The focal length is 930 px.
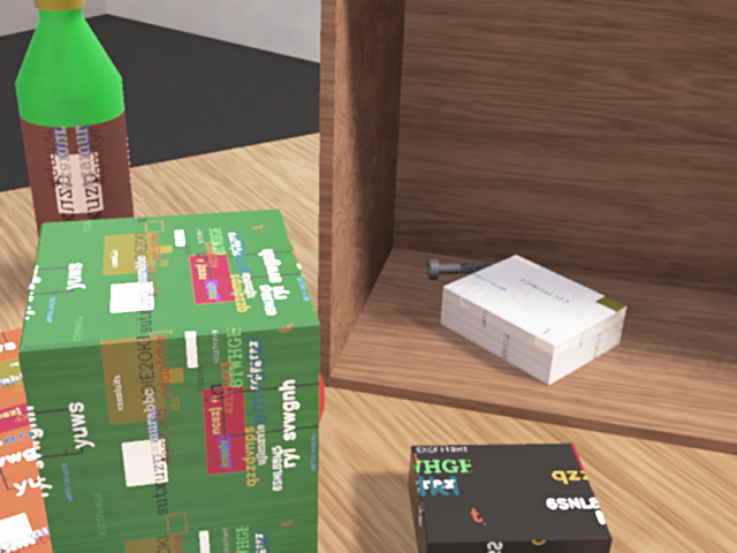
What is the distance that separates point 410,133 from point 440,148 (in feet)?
0.08

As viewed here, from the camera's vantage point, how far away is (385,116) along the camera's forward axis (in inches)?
23.56

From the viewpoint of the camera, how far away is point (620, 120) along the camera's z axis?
61.3 centimetres

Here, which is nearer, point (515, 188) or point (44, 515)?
point (44, 515)

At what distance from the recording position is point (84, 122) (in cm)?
58.3

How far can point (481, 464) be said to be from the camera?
449 millimetres

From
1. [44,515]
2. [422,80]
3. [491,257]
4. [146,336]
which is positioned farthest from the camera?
[491,257]

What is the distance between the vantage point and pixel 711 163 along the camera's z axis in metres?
0.61

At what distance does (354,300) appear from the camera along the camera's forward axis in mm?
583

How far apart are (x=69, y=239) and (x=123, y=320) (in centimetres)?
4.9

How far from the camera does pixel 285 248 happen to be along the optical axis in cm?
25.4

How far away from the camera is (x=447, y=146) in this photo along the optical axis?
2.133 ft

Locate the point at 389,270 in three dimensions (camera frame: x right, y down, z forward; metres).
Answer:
(0.015, -0.005, 0.666)

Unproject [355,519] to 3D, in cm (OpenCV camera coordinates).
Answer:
(-0.6, 11.8, 45.2)

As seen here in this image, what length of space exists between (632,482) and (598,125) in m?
0.25

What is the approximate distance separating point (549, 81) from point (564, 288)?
0.455 ft

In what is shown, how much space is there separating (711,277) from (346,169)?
0.29 m

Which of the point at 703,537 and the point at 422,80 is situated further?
the point at 422,80

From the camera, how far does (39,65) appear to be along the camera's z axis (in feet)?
1.88

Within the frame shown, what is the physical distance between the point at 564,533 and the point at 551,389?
0.14 meters

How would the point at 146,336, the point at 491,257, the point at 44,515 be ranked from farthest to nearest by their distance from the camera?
the point at 491,257
the point at 44,515
the point at 146,336

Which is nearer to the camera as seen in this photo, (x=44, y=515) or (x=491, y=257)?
(x=44, y=515)

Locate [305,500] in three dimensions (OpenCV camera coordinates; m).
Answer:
(-0.017, 0.059, 0.246)
